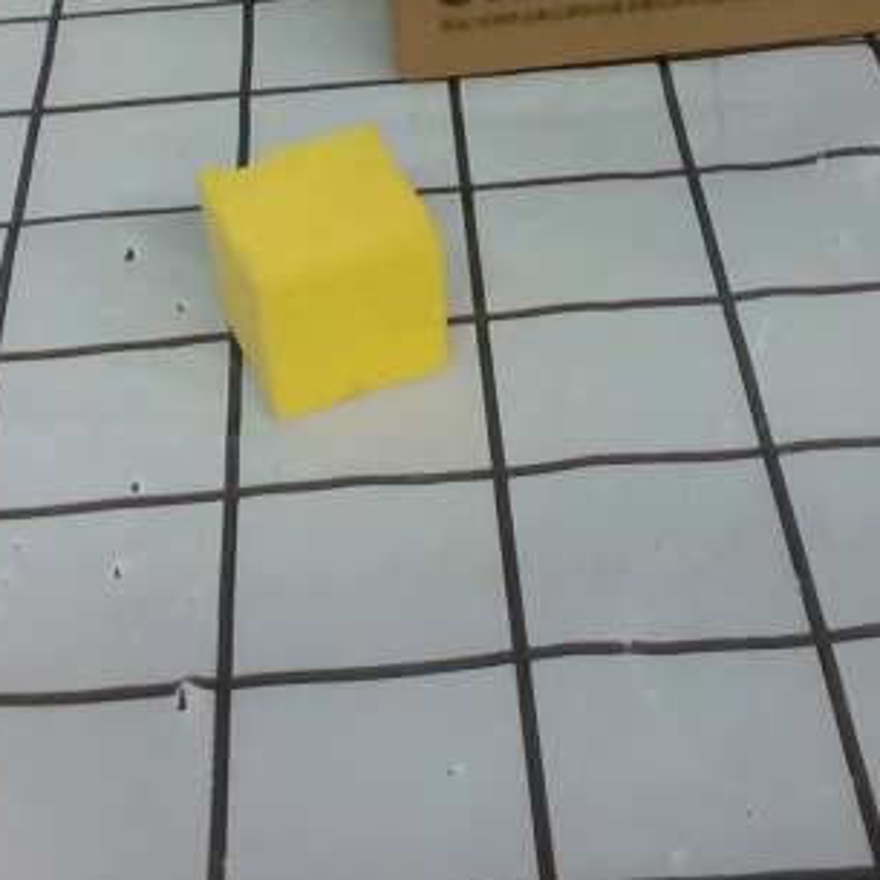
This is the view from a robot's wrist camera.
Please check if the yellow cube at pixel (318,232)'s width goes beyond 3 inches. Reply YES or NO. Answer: NO.
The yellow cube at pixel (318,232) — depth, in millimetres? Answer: Approximately 316 millimetres.
